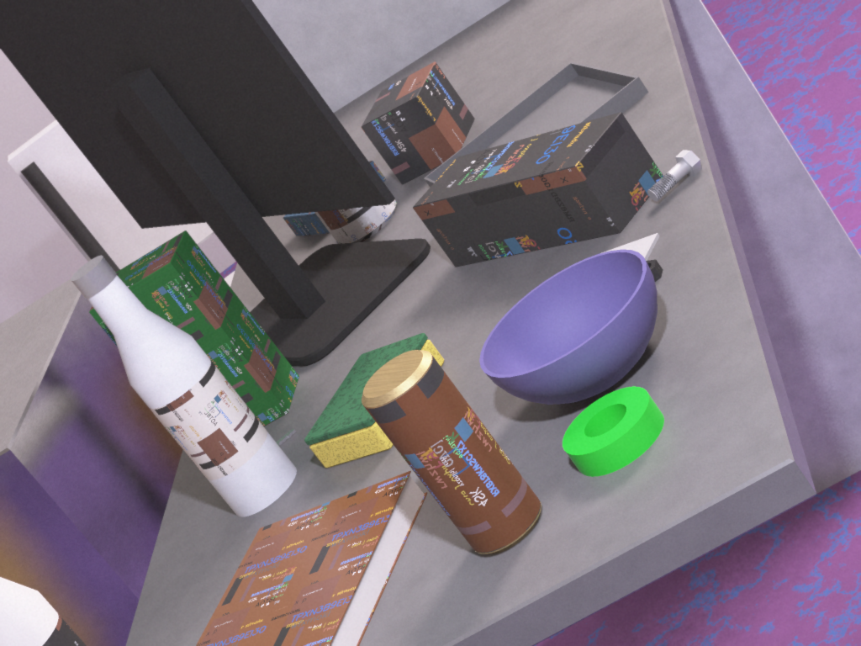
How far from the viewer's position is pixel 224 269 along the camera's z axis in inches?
202.13

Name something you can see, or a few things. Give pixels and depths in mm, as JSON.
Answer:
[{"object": "box", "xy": [540, 192], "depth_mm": 1562}, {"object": "bolt", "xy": [676, 174], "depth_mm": 1538}]

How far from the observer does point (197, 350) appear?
1.491m

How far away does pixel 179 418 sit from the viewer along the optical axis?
58.54 inches

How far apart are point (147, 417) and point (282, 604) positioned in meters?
2.101

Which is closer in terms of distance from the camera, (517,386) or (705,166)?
(517,386)

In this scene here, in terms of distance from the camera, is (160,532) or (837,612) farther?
(837,612)

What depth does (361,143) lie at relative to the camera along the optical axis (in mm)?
2204

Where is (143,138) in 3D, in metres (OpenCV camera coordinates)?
(-0.260, -0.167, 1.760)

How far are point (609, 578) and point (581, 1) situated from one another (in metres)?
1.106

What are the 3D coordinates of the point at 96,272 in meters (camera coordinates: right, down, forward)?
(-0.250, -0.038, 1.455)

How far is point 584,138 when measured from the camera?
1555 mm

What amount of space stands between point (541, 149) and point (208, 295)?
0.304m

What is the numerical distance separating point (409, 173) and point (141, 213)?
27.6 centimetres

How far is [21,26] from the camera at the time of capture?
6.065 ft

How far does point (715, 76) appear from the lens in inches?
92.79

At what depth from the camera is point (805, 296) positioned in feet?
8.134

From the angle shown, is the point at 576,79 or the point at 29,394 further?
the point at 29,394
